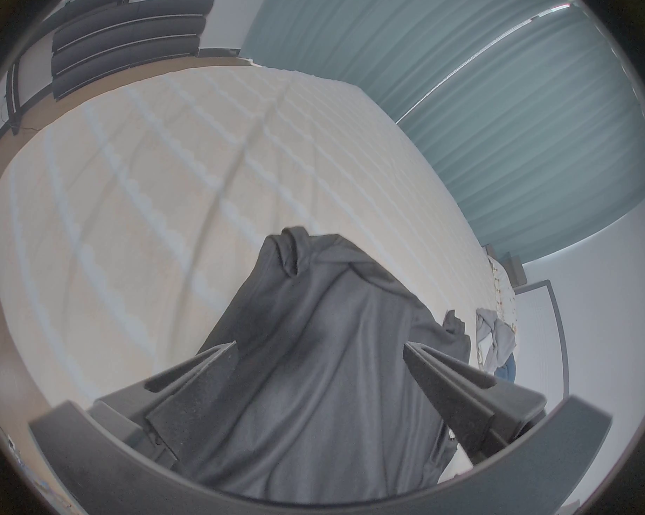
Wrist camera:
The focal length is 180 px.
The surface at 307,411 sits 14.4 centimeters from the camera.
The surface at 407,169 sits 58.2 centimeters from the camera.
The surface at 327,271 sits 20.8 centimeters from the camera.
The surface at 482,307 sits 61.8 centimeters from the camera.
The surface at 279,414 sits 13.1 centimeters from the camera.
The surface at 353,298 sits 22.9 centimeters from the camera.
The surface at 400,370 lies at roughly 23.2 centimeters from the camera.
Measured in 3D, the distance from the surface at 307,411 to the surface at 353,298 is 14.1 centimeters.
